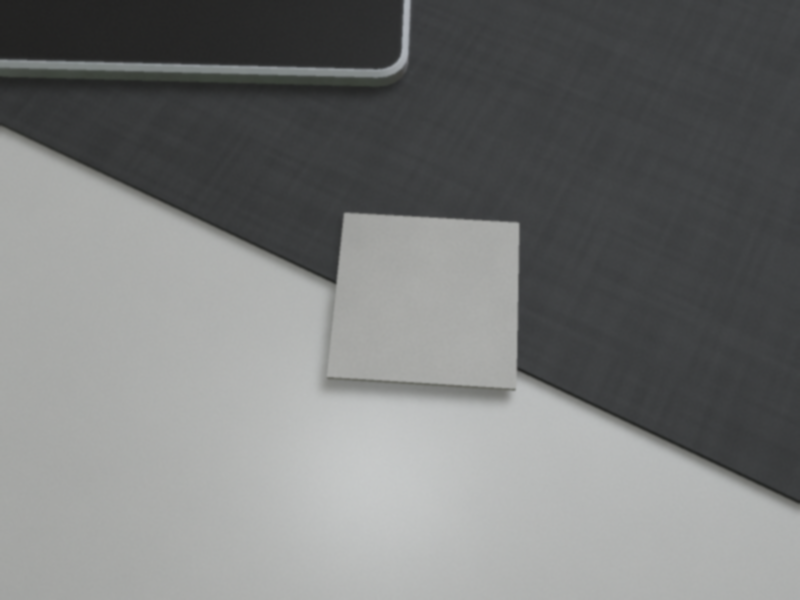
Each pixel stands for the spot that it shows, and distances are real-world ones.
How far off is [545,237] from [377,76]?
0.265ft

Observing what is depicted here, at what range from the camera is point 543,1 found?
1.143 ft

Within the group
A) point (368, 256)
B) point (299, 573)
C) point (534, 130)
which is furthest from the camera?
point (534, 130)

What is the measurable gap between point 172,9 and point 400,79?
0.278ft

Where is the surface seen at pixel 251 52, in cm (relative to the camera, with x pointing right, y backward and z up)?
(-5.1, -32.9, 8.6)

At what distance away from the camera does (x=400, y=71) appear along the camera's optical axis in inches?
12.94

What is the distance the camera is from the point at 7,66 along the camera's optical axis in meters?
0.328

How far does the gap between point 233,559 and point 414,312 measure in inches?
3.54

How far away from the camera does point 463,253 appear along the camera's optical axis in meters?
0.302

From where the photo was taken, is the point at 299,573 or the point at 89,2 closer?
the point at 299,573

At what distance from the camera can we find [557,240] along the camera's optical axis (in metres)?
0.307

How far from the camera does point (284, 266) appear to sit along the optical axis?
306 millimetres

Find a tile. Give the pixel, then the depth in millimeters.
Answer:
(426, 302), 295 millimeters

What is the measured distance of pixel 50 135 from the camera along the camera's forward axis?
1.065ft

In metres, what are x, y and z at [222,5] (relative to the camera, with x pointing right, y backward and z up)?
(-0.063, -0.338, 0.105)

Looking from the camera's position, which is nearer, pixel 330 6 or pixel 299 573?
pixel 299 573

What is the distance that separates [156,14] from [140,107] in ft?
0.115

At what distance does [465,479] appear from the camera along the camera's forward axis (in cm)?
27.7
